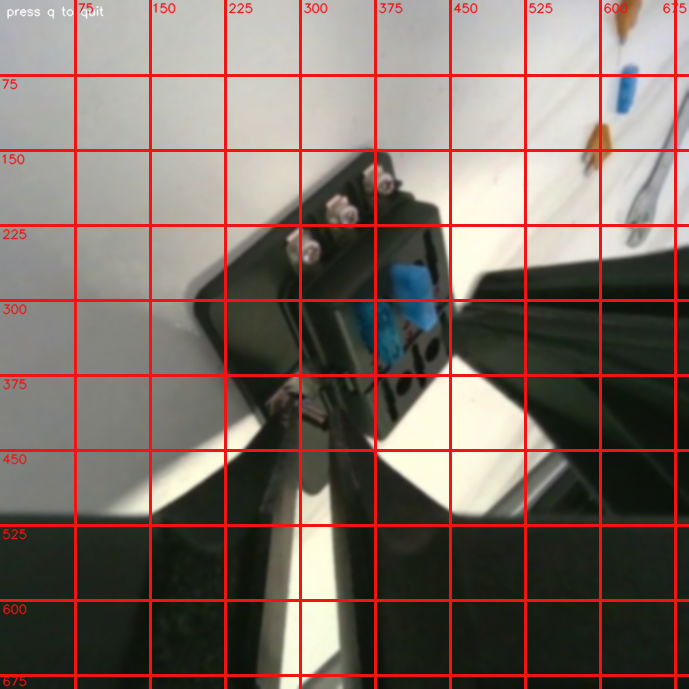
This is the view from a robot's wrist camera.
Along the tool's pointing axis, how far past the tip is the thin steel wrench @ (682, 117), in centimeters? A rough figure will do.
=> roughly 25 cm
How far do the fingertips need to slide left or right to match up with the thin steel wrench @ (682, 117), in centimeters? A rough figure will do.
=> 23 cm right
